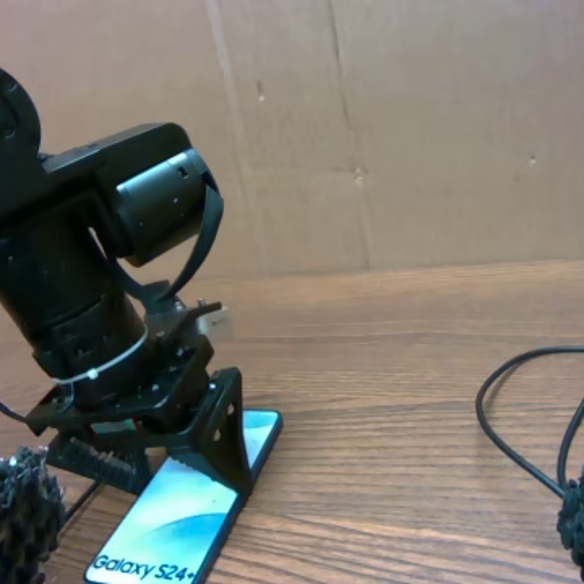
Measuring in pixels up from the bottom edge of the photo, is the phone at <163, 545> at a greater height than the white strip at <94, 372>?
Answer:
no
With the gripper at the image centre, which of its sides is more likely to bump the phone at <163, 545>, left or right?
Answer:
left
